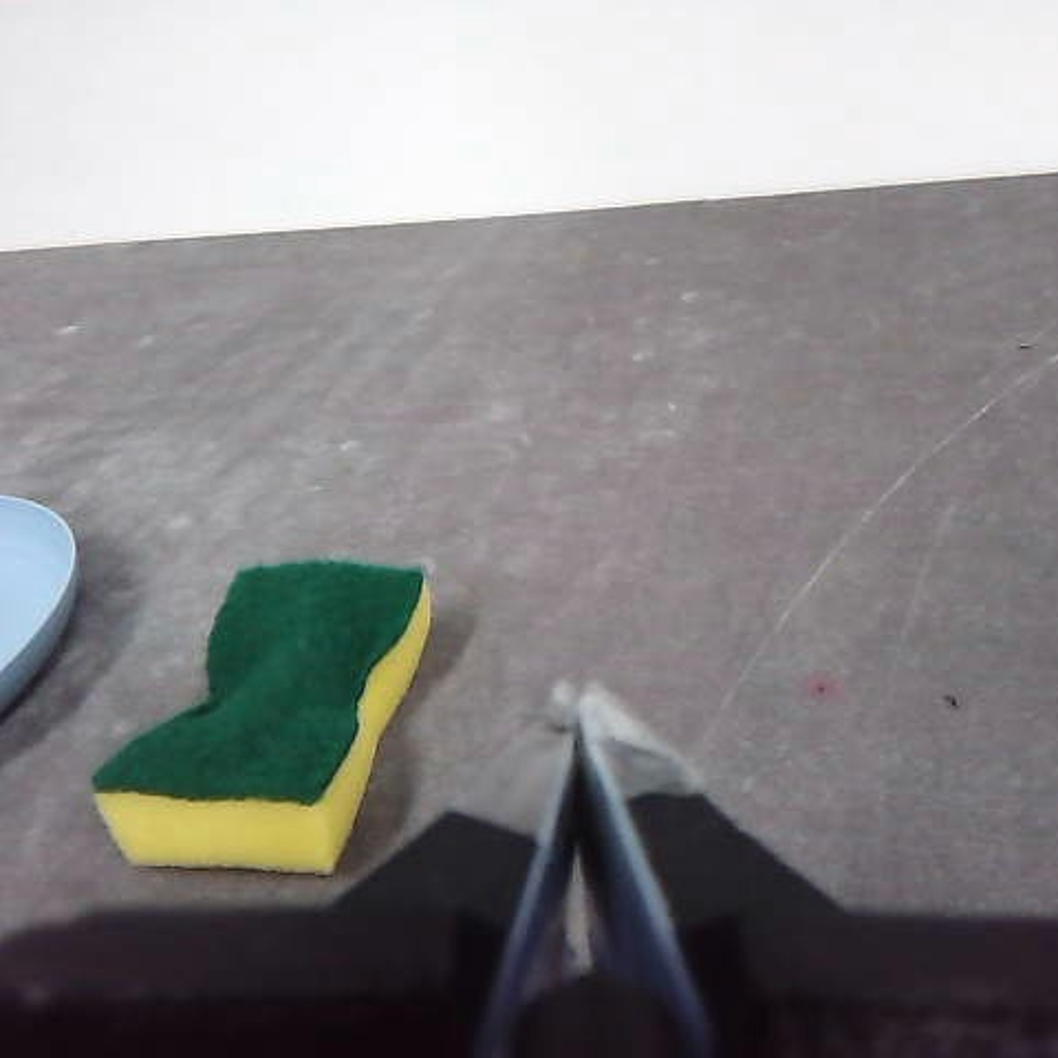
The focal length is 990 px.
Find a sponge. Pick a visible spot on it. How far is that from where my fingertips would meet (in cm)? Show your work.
Where the fingertips would meet: at (587, 764), depth ≈ 12.3 cm
Sponge: at (250, 781), depth ≈ 26.4 cm
Forward = object depth - fingertip depth = 26.4 - 12.3 = 14.1 cm
Right of the fingertips ≈ -8.8 cm
Down from the fingertips ≈ 3.8 cm
Distance = √(forward² + right² + down²) = √(14.1² + (-8.8)² + 3.8²) = 17.0 cm
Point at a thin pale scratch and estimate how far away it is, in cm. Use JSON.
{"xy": [1030, 375], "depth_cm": 45.3}
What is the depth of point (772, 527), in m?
0.378
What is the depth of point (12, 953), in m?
0.056
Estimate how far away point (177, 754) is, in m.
0.272
